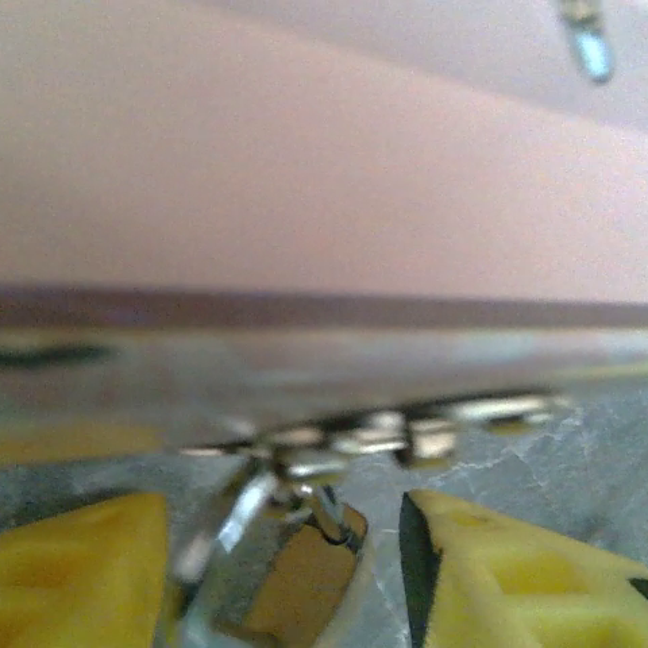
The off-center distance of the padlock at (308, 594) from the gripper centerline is 0.7 centimeters to the right.
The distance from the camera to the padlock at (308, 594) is 10.7 centimeters.
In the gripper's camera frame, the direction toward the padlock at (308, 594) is down.
